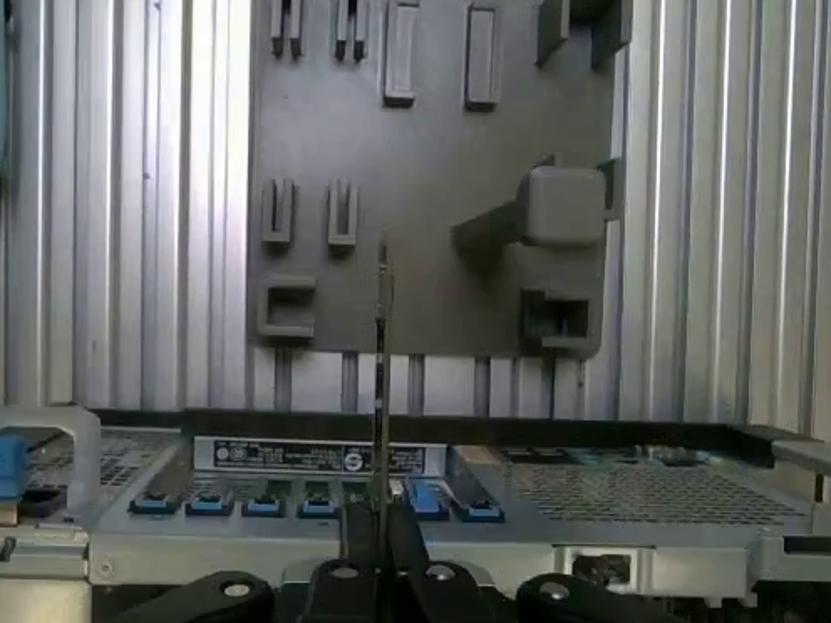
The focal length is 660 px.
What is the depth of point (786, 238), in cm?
39.4
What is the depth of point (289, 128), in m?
0.378
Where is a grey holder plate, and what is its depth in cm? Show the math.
Location: (407, 113)
Opposite edges: (253, 158), (620, 169)
Apparent size = sqrt((620 - 253)**2 + (169 - 158)**2) = 367 px
True size ~ 20.0 cm
Distance from the camera = focal length * true size / apparent size = 660 * 20.0 / 367 = 36.0 cm
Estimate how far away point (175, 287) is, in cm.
38.4
